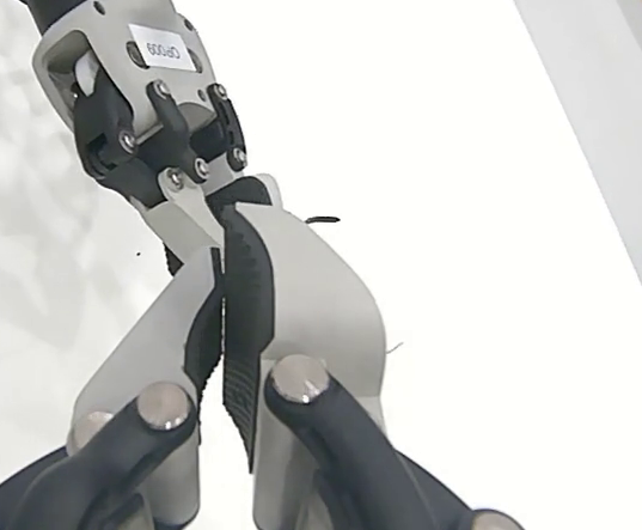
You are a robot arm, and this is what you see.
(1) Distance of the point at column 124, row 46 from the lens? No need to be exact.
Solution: 20cm
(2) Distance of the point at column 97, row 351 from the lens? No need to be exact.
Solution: 33cm
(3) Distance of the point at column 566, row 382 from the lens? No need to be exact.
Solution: 49cm
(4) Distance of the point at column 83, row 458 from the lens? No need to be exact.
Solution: 8cm
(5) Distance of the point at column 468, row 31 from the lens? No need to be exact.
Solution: 53cm
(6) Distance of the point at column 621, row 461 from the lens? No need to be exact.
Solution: 49cm
